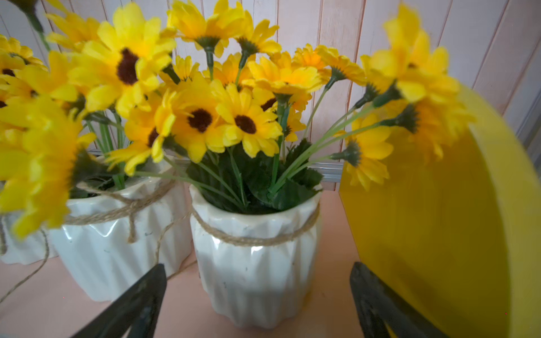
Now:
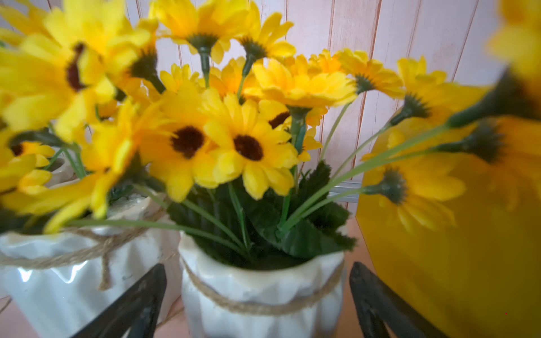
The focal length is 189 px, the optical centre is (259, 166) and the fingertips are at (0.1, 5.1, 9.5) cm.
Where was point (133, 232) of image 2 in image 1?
[152, 198]
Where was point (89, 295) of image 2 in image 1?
[120, 246]
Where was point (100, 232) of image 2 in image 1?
[127, 196]
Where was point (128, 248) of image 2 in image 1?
[148, 210]
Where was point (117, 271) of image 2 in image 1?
[140, 228]
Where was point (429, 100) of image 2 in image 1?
[381, 88]
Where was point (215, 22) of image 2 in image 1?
[218, 27]
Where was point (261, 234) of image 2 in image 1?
[256, 196]
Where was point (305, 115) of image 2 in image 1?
[288, 100]
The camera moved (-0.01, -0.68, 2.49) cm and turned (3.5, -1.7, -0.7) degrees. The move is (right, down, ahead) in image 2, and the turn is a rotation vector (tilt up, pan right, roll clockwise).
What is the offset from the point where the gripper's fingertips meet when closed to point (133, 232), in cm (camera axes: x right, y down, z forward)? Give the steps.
In image 1: (152, 198)
Lens distortion: small
With the camera's turn undone = (152, 198) rotated by (-3.5, 1.7, 0.7) degrees = (158, 208)
Shift in x = 158 − 133 = 25 px
Pixels from centre = 158 − 259 = -101 px
Depth = (focal length × move right − pixels from centre × move ahead) ÷ shift = (189 × (-0.01) − (-101) × 2.49) ÷ 25 = (-1.89 − (-251.49)) ÷ 25 = 249.6 ÷ 25 = 10.0 cm
Right of the camera ≈ -6.6 cm
Down from the camera ≈ 3.3 cm
Offset = (right, down, depth) − fingertips = (-6.6, 3.3, 10.0) − (0.1, 5.1, 9.5) = (-6.7, -1.8, 0.5) cm
Between the fingers? no
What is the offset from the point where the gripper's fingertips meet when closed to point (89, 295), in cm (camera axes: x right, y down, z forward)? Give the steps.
In image 1: (120, 246)
Lens distortion: small
With the camera's turn undone = (120, 246) rotated by (-3.5, 1.7, 0.7) degrees = (124, 256)
Shift in y = 256 − 295 = -39 px
Pixels from centre = 256 − 166 = 90 px
Depth = (focal length × move down − pixels from centre × move ahead) ÷ shift = (189 × (-0.68) − 90 × 2.49) ÷ (-39) = (-128.52 − 224.1) ÷ (-39) = -352.62 ÷ (-39) = 9.0 cm
Right of the camera ≈ -8.1 cm
Down from the camera ≈ 5.8 cm
Offset = (right, down, depth) − fingertips = (-8.1, 5.8, 9.0) − (0.1, 5.1, 9.5) = (-8.2, 0.7, -0.5) cm
Between the fingers? no
